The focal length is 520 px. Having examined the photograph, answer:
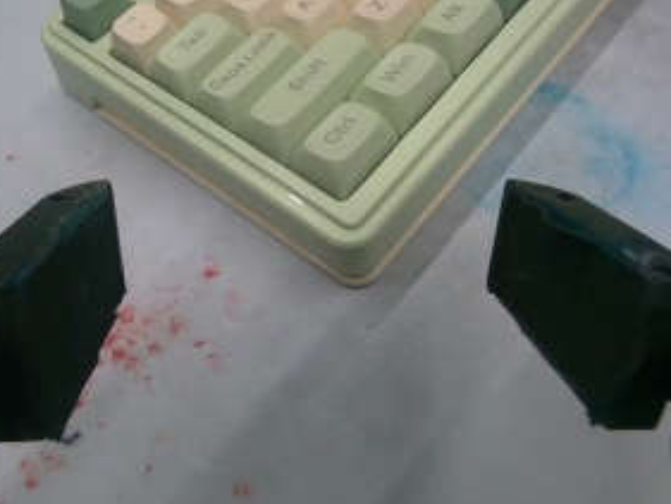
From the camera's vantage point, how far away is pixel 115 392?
0.435ft

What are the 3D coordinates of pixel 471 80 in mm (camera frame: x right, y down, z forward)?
(34, -44, 136)

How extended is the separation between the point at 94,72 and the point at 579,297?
0.148 meters

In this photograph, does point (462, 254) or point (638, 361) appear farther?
point (462, 254)

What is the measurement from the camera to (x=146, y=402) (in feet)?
0.428

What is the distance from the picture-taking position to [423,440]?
0.118 m

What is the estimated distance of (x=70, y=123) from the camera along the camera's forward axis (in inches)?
7.28

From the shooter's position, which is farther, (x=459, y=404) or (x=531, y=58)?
(x=531, y=58)

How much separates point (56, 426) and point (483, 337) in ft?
0.306

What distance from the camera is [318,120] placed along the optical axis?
0.132m

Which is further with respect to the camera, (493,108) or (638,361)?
(493,108)

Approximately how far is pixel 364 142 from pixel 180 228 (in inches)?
2.57

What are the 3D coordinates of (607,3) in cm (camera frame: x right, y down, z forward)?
(8.3, -7.6, 16.7)

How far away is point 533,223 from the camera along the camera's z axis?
9.5cm

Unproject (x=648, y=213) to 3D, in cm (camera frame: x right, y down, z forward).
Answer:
(7.7, -0.9, 13.6)

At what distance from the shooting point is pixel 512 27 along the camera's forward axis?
14.3 cm

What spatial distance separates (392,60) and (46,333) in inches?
4.09

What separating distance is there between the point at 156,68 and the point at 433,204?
8.8 cm

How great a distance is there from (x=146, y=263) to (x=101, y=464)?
0.185ft

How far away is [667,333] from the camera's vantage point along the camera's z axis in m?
0.076

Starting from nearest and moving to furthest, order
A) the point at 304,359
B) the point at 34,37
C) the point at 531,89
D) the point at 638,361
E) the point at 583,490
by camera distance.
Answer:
the point at 638,361, the point at 583,490, the point at 304,359, the point at 531,89, the point at 34,37

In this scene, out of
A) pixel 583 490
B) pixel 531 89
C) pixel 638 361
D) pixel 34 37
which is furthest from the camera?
pixel 34 37

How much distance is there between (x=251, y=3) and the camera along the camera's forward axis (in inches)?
5.92
